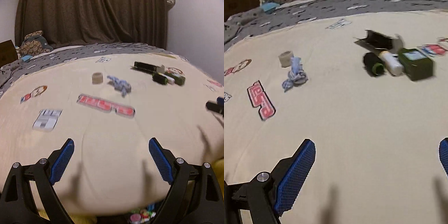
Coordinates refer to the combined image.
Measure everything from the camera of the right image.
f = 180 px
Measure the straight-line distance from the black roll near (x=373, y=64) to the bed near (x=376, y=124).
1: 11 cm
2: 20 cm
1
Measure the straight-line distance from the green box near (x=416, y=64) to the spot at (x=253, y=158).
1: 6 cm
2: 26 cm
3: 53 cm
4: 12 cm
2
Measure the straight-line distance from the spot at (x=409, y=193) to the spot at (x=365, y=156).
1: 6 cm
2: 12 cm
1
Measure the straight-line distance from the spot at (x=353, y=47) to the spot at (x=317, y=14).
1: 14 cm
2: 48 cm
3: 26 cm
2
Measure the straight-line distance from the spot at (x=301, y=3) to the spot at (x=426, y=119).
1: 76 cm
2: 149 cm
2
